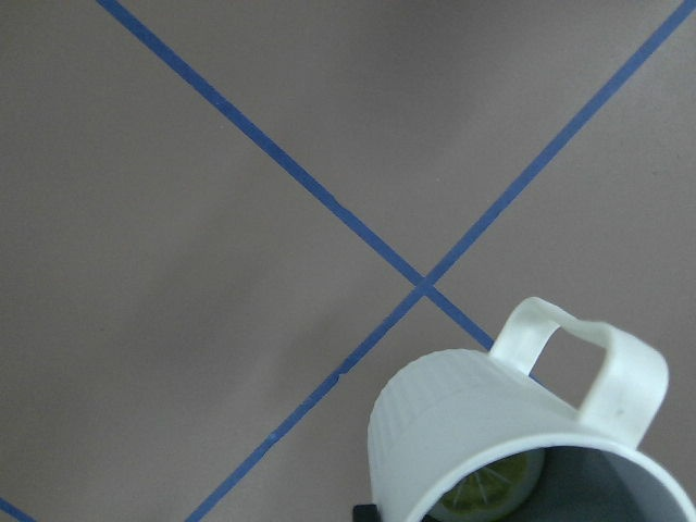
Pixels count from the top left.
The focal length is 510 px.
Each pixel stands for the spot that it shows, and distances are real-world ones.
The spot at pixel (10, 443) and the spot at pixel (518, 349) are 42.7 centimeters apart.
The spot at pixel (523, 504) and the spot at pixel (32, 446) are 40.6 centimeters apart.
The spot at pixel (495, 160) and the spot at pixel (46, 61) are 33.5 centimeters apart.
